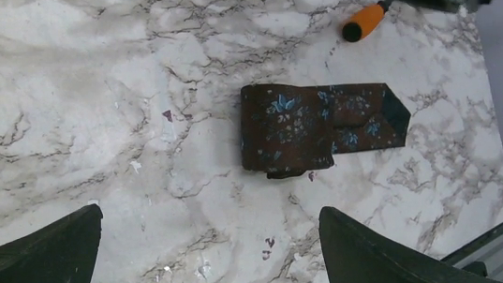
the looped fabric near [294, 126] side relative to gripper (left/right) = right
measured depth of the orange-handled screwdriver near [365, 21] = 39.0 cm
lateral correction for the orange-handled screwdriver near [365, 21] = right
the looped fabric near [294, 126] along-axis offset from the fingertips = 10.8 cm
